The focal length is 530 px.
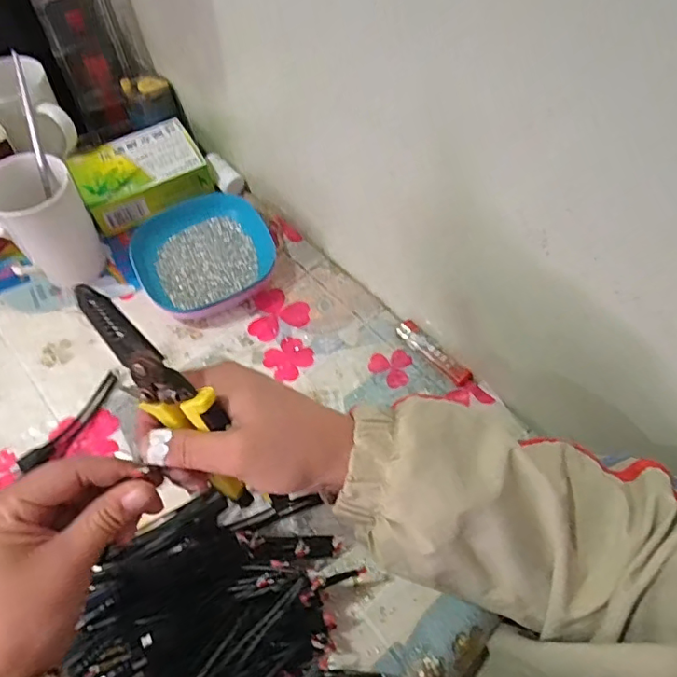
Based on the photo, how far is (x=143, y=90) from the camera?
0.62 meters

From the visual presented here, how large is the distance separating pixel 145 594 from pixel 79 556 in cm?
12.3

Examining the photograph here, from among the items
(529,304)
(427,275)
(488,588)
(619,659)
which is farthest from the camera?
(427,275)

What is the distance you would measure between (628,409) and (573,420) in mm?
58

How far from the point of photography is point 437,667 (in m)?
0.40

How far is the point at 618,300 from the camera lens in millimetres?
330

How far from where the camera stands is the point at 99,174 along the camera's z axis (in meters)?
0.60

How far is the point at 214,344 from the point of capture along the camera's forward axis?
1.765 feet

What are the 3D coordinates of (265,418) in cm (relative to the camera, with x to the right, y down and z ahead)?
(-3.7, 4.0, 27.1)

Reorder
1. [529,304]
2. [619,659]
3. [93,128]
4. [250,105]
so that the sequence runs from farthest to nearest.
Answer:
1. [93,128]
2. [250,105]
3. [529,304]
4. [619,659]

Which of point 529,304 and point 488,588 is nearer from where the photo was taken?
point 488,588

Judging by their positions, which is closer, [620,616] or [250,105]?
[620,616]

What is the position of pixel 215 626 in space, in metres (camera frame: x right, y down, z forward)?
(-0.083, 0.195, 0.362)

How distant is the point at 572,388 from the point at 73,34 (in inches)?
24.04

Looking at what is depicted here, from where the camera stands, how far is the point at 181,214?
0.58 metres

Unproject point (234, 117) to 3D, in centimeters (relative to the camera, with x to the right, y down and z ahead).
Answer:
(-11.0, -23.5, 56.7)

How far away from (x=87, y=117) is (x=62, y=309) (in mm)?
254

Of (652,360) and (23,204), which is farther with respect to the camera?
(23,204)

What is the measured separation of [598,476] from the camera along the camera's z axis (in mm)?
317

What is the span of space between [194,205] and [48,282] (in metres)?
0.17

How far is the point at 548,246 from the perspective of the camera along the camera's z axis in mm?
349

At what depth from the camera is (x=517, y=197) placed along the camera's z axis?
35.6cm

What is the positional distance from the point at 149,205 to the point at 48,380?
0.716 ft
